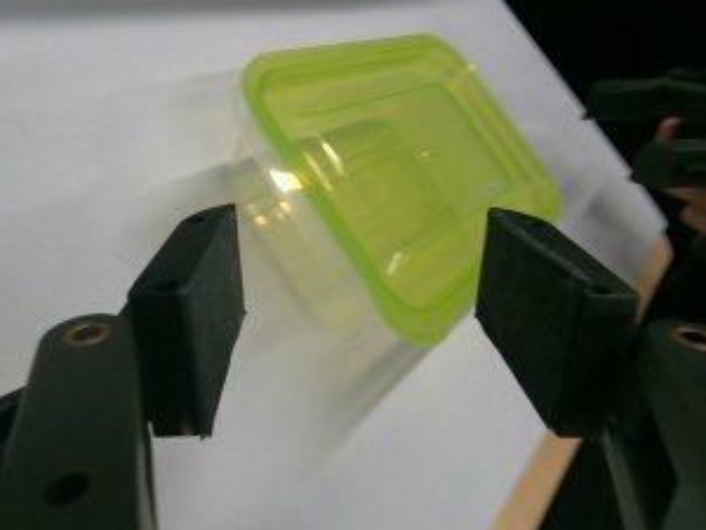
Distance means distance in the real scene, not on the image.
* **pixel x=175, y=24 / pixel x=123, y=267 distance:** 5 inches.
* **pixel x=41, y=234 distance to camera:** 6 inches.
* **closer one (pixel x=551, y=340, pixel x=441, y=78):** Pixel x=551, y=340.
* **range to pixel x=596, y=356:** 3 inches.
* **pixel x=175, y=24 or pixel x=123, y=267 farther away:** Pixel x=175, y=24.
* **distance camera to pixel x=295, y=187:** 6 inches.
* **distance pixel x=441, y=78 to pixel x=551, y=340:** 8 inches.
